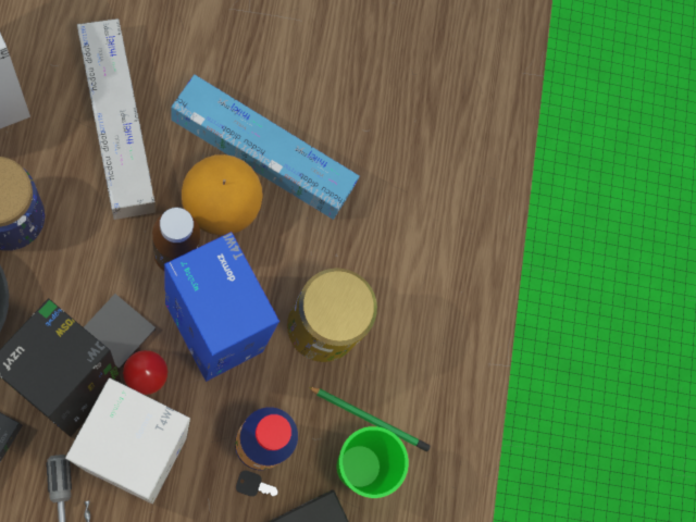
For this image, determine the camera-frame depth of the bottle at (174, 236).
About 97.3 cm.
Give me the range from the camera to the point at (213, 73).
Depth: 113.6 cm.
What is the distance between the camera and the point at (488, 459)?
Around 108.3 cm.
